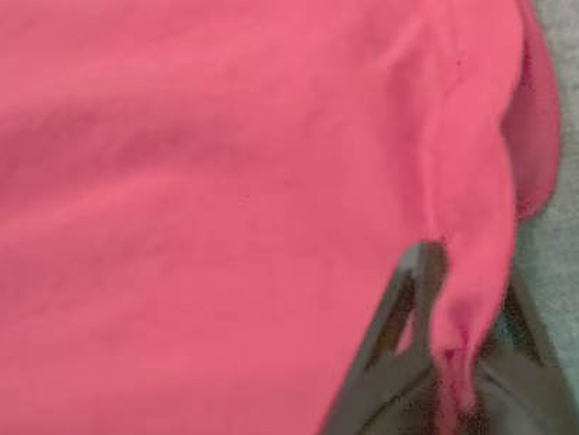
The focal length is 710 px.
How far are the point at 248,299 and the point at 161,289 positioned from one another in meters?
0.016

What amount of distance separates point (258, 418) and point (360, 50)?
0.227ft

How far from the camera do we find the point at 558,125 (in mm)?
109

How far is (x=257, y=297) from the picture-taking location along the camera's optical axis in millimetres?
111

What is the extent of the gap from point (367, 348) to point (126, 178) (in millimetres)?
71

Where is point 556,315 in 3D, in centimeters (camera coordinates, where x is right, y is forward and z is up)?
(3.7, 9.3, -1.4)

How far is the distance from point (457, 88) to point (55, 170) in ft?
0.256

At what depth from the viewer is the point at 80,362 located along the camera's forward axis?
117mm

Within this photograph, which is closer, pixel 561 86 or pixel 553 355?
pixel 553 355

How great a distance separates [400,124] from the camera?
119mm

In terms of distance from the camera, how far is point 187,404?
0.343ft

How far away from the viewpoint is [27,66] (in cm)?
17.9

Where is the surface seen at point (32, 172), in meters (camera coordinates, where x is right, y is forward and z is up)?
(-0.048, 0.148, 0.009)

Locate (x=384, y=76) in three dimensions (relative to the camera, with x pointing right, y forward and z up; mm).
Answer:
(17, 125, 25)

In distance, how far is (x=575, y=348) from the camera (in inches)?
3.52

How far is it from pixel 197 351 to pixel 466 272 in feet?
0.141

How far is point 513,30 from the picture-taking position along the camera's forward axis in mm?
115

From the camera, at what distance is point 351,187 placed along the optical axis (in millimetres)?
115
